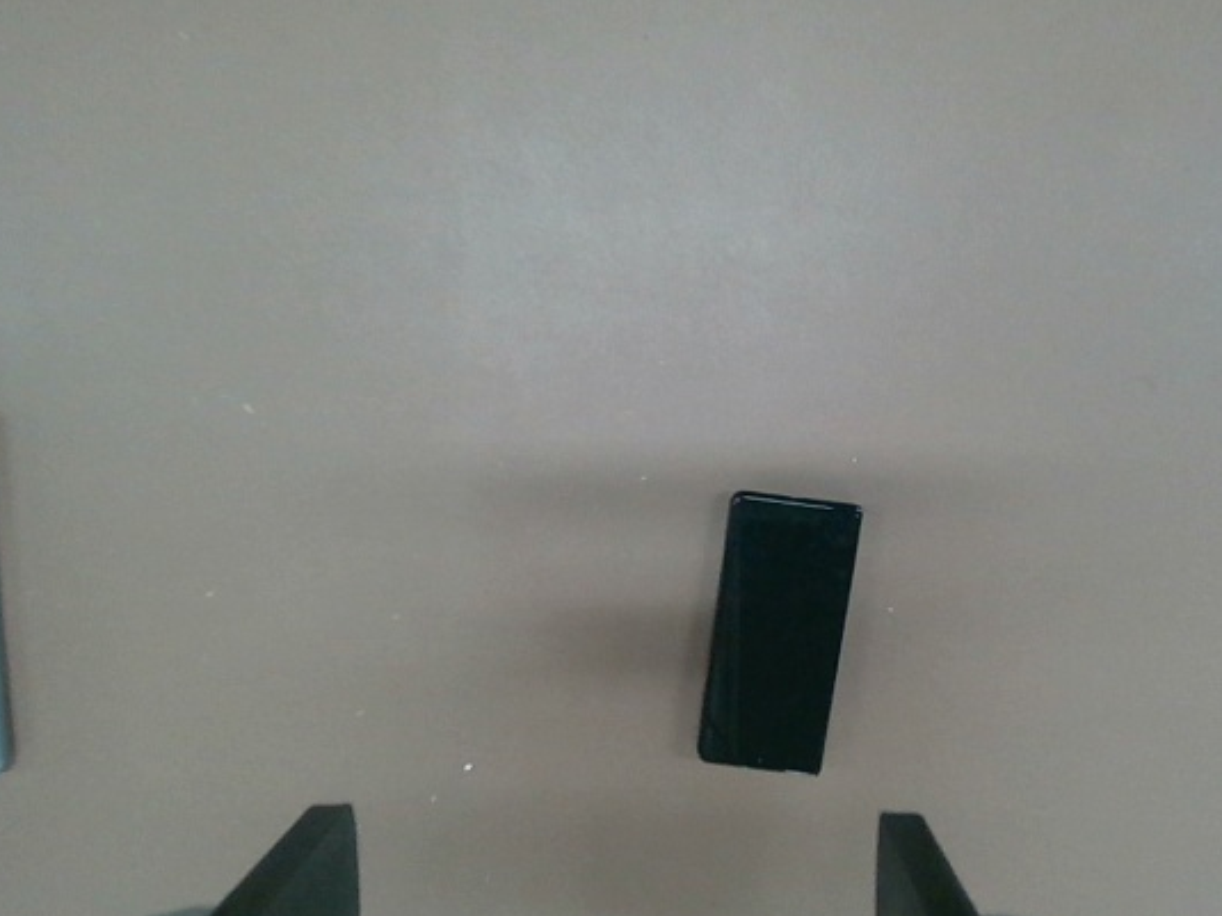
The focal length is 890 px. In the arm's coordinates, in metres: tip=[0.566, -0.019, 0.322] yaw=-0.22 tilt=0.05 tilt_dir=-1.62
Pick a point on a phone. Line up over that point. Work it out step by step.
Phone: at (786, 569)
Going straight down, the gripper lands at: (654, 524)
Offset right in the image: about 0.072 m
Offset up in the image: about -0.024 m
Image right, in the arm's axes = (cos(yaw), sin(yaw)) = (cos(-0.22), sin(-0.22)) = (0.976, -0.218)
Image up, in the arm's axes = (-sin(yaw), cos(yaw)) = (0.218, 0.976)
Move = offset right * image right + offset up * image up = 0.072 * (0.976, -0.218) + (-0.024) * (0.218, 0.976) = (0.065, -0.039) m
New position = tip + move = (0.566, -0.019) + (0.065, -0.039) = (0.631, -0.058) m
Distance to move = sqrt(0.065^2 + (-0.039)^2) = 0.076 m
Lined up to begin with (within 0.02 m)? 0.076 >= 0.02, so no
